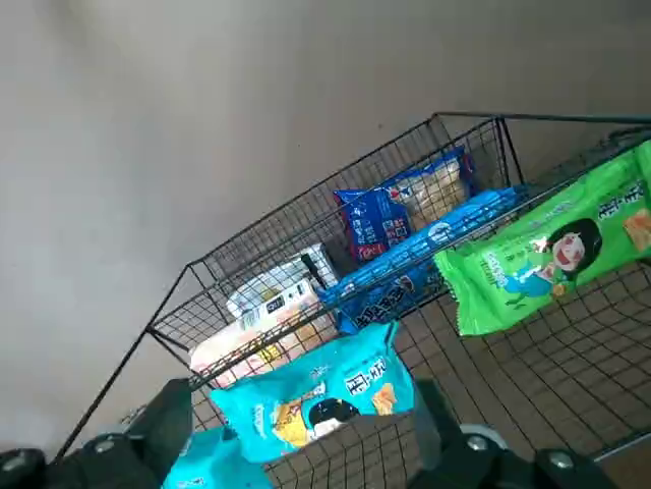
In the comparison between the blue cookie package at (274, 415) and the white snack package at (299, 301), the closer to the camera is the blue cookie package.
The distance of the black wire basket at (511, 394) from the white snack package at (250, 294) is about 42.5 centimeters.
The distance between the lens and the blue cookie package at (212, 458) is 23.3 centimeters.
